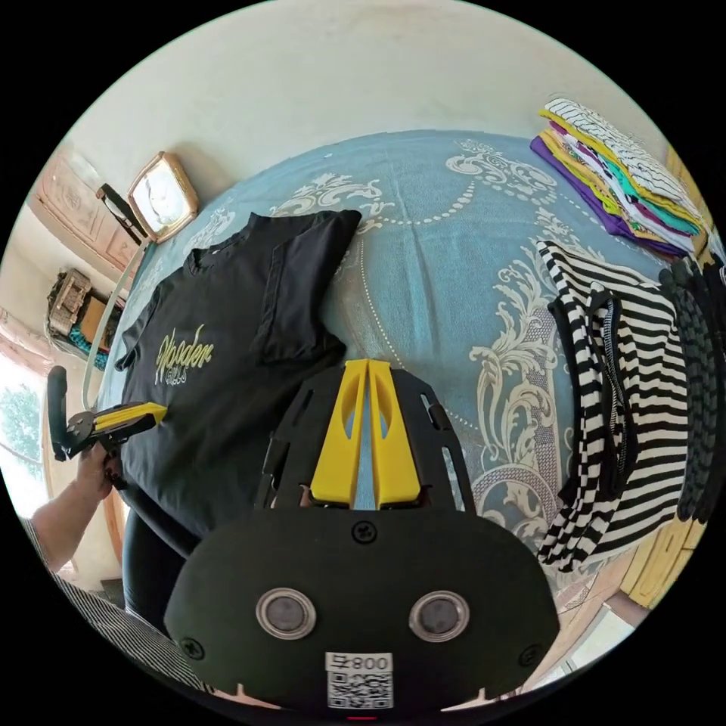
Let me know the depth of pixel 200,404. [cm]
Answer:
24.4
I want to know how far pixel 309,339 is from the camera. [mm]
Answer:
221
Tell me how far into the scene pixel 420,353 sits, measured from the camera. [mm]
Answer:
198
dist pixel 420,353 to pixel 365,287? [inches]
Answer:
4.1
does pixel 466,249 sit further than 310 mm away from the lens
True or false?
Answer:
False
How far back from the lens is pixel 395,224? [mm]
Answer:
264
